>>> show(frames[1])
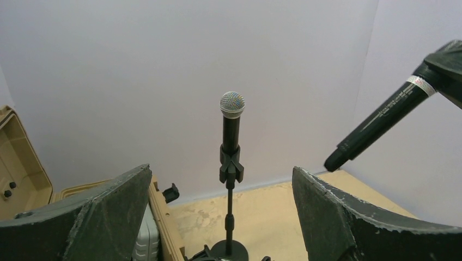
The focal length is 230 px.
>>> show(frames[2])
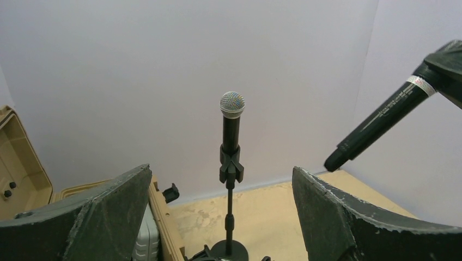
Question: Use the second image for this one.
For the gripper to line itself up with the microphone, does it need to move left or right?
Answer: right

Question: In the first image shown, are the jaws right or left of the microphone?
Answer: left

